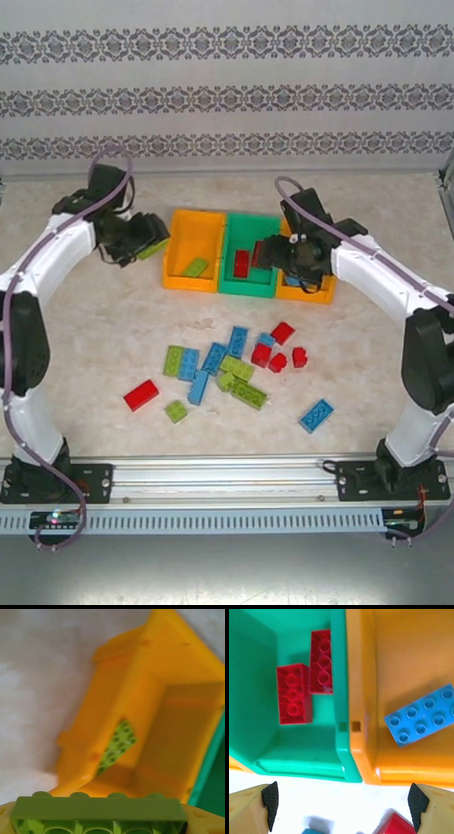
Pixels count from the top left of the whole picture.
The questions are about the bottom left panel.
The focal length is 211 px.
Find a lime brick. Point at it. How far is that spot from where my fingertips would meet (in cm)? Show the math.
Where the fingertips would meet: at (98, 815), depth ~ 9.4 cm
Lime brick: at (100, 828), depth ~ 8.0 cm
Ahead = object depth - fingertip depth = 8.0 - 9.4 = -1.4 cm
Right of the fingertips ~ 0.0 cm
Down from the fingertips ~ 0.0 cm
Total distance = sqrt(ahead**2 + right**2 + down**2) = sqrt((-1.4)**2 + 0.0**2 + 0.0**2) = 1.4 cm
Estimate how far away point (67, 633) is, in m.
0.20
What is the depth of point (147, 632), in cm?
14.8
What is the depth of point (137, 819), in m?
0.07
